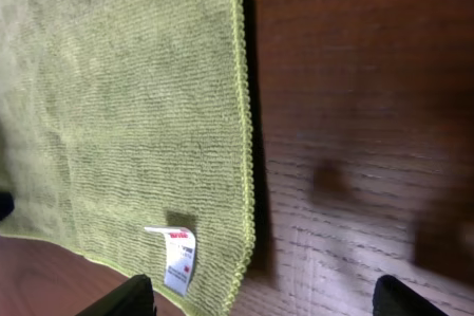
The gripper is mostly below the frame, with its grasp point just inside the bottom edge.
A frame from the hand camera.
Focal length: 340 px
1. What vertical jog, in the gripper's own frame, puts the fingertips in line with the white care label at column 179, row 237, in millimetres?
Down: 22 mm
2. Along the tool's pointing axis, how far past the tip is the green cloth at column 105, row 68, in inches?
4.3 in
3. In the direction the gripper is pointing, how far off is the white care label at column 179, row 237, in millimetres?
63 mm
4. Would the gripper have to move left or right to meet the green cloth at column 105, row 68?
Left
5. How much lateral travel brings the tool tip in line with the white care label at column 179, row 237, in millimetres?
Left: 38 mm
